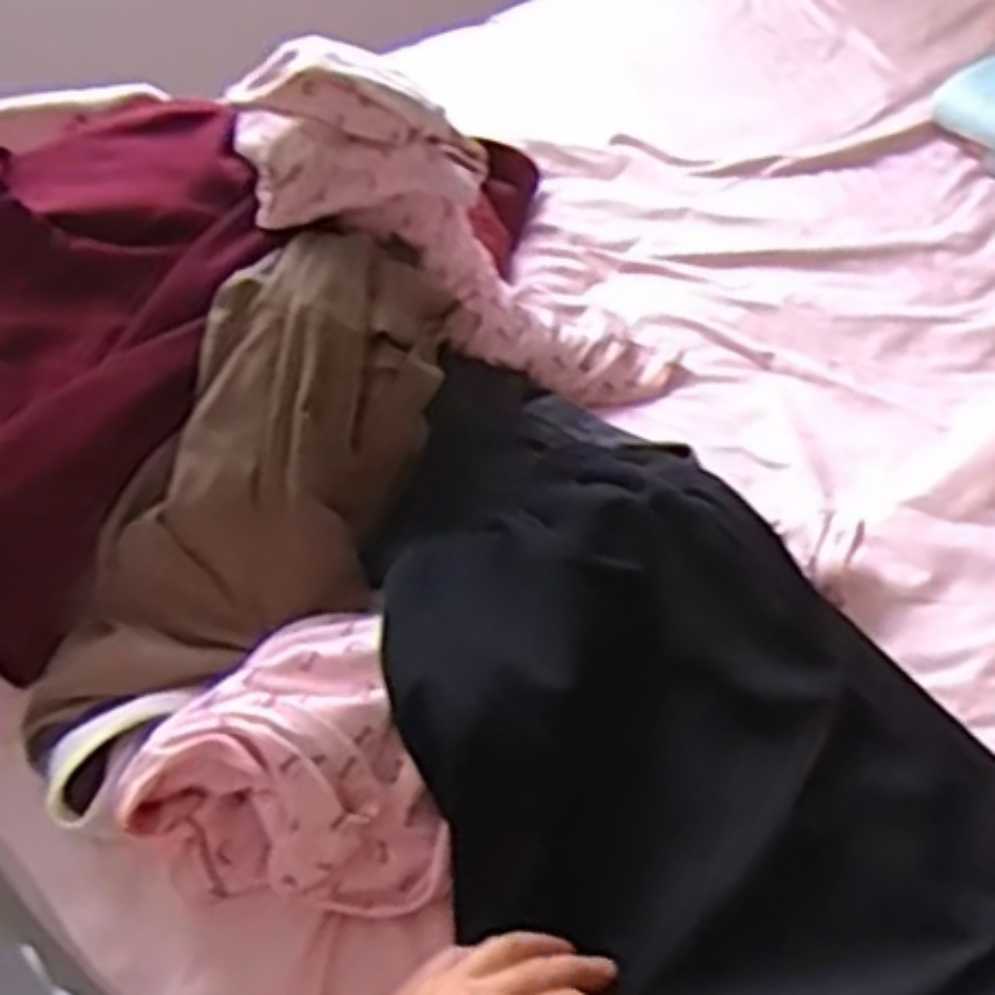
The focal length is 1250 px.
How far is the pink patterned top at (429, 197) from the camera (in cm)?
89.0
